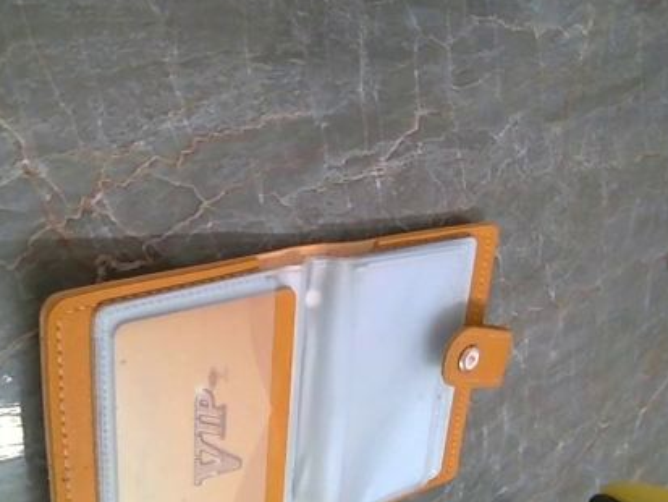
1. Which of pixel 13,4 or the tab clasp near 477,357 is the shorter distance from the camera? Answer in a sentence.
Measured from the camera, the closer of pixel 13,4 and the tab clasp near 477,357 is pixel 13,4.
2. Which of pixel 122,470 or pixel 644,135 is the shorter distance from the camera? Answer in a sentence.
Measured from the camera, the closer of pixel 122,470 and pixel 644,135 is pixel 122,470.
3. Which of pixel 254,329 or pixel 401,107 is the shorter distance from the camera? Answer in a sentence.
Measured from the camera, the closer of pixel 254,329 and pixel 401,107 is pixel 254,329.
4. Which of pixel 654,326 or pixel 659,38 is the shorter distance from the camera? Answer in a sentence.
Measured from the camera, the closer of pixel 654,326 and pixel 659,38 is pixel 659,38.
